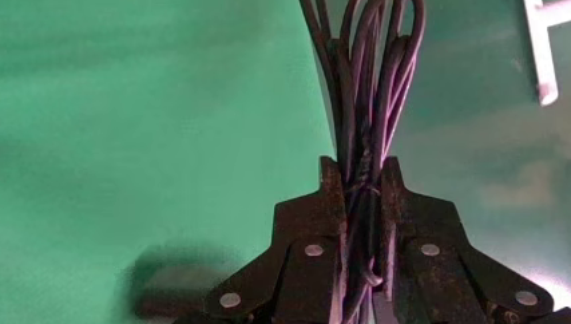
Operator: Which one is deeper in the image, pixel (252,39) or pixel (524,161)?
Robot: pixel (524,161)
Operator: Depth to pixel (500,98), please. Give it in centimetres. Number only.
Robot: 132
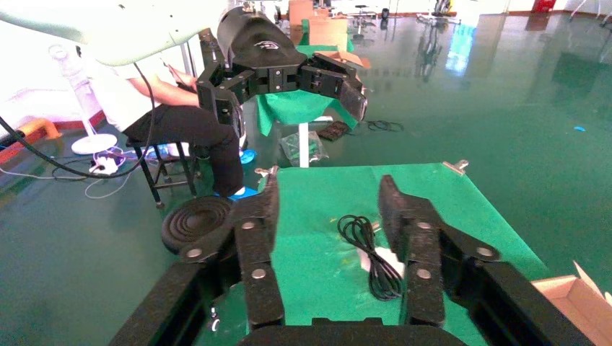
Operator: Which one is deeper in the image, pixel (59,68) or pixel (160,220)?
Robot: pixel (59,68)
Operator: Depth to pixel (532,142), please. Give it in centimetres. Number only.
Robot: 263
